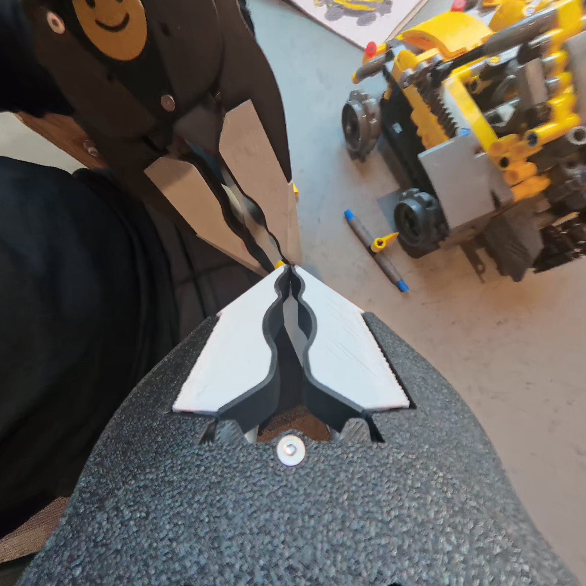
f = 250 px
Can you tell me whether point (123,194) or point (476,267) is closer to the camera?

point (476,267)

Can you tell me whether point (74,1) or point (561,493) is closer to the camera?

point (74,1)

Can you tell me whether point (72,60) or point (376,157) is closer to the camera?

point (72,60)

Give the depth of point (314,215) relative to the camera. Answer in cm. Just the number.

19.0

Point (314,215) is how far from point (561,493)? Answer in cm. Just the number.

23.6

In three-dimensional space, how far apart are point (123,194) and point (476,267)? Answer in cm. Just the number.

36.6

